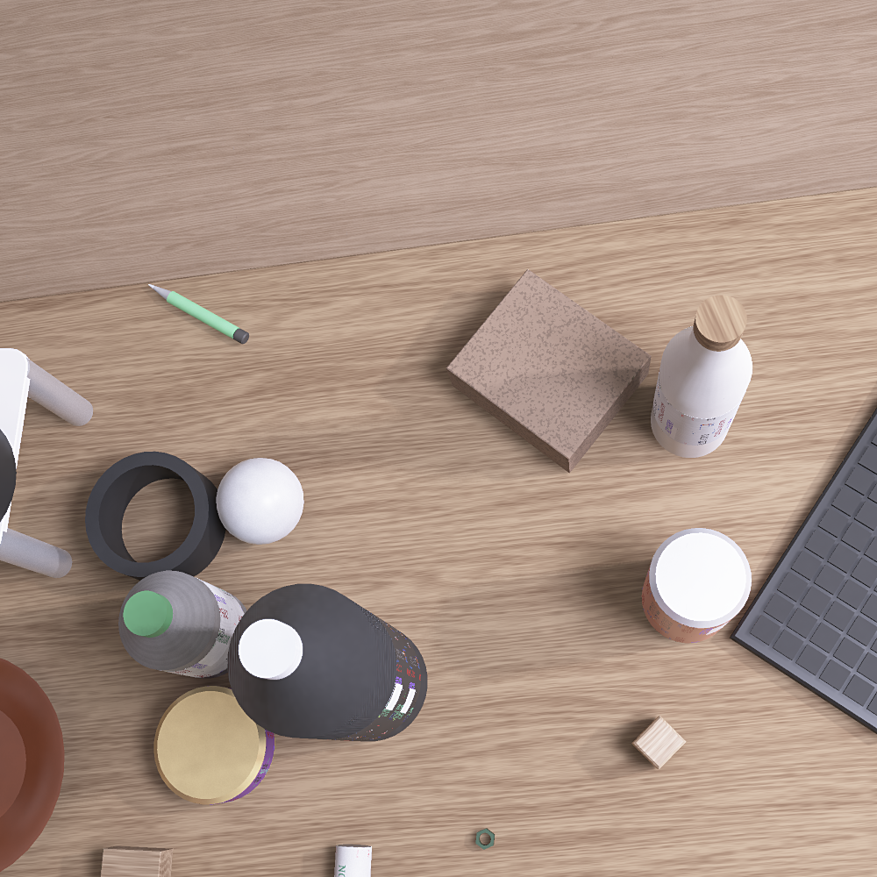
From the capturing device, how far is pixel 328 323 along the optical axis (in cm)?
100.2

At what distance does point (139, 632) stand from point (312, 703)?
19.5 cm

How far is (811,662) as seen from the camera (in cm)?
87.4

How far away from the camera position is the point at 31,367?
35.23 inches

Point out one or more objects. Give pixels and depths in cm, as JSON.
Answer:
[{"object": "bottle", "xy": [324, 667], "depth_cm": 65.9}, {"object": "can", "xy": [211, 747], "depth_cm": 89.2}]

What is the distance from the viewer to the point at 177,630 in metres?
0.830

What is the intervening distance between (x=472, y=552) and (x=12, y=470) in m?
0.344

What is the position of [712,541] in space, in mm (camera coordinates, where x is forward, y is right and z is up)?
(800, 180, -68)

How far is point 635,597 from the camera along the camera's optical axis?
0.917 meters

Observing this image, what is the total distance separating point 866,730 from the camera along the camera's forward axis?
0.875 meters

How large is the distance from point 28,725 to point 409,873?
1.034ft

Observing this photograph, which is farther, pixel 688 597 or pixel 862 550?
pixel 862 550

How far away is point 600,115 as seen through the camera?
202.8cm

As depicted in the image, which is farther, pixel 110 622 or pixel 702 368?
pixel 110 622

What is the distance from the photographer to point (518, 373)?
3.024 feet

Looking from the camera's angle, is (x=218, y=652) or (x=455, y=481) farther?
(x=455, y=481)

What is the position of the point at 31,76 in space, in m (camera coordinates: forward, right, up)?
(2.178, -0.730, 0.648)

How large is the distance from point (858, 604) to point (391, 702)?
353 mm
